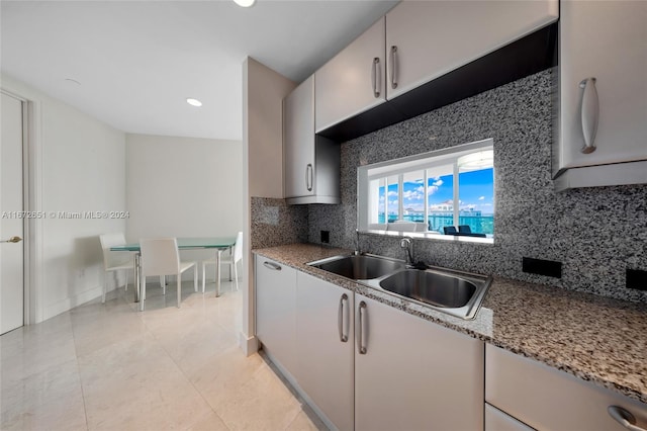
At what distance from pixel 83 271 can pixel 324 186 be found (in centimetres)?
344

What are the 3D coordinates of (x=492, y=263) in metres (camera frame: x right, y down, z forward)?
(0.87, 0.25, 1.14)

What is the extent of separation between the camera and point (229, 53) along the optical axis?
1.77 m

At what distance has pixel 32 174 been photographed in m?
2.29

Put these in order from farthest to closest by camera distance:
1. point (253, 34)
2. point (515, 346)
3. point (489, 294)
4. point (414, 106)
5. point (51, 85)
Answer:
point (51, 85)
point (253, 34)
point (414, 106)
point (489, 294)
point (515, 346)

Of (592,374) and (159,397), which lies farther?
(159,397)

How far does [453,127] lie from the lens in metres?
1.28

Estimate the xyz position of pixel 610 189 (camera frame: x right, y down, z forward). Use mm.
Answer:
(1099, -99, 844)

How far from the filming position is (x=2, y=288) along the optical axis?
2086 millimetres

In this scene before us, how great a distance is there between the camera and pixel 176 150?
3721 mm

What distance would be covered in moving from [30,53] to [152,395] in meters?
2.78

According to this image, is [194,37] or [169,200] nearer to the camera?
[194,37]

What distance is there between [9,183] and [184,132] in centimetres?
192

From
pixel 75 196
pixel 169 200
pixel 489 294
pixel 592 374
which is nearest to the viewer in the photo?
pixel 592 374

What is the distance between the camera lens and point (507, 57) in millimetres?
902

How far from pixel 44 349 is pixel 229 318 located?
4.76 ft

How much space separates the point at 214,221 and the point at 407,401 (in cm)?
391

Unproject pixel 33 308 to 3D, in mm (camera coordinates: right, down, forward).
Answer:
(-3015, 963, 2291)

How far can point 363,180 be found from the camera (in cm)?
183

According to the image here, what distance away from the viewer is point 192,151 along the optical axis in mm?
3797

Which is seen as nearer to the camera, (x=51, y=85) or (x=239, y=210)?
(x=51, y=85)

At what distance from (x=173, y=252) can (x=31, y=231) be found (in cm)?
130

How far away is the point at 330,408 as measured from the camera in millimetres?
1121
